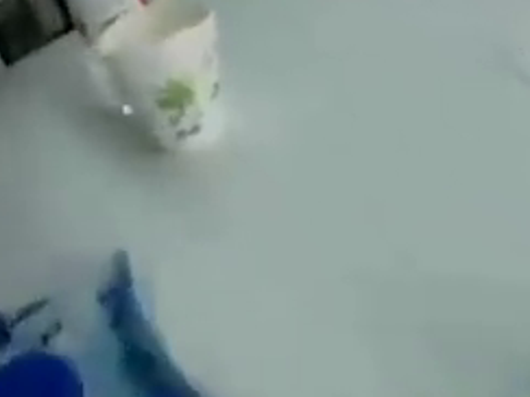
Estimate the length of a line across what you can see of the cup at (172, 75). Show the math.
True size ≈ 6.2 cm
Endpoints: (122, 101), (217, 53)
Apparent size = √((217 − 122)² + (101 − 53)²) = 106 px
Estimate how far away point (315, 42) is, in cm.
37.1
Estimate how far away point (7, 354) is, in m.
0.195
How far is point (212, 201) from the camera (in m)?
0.254
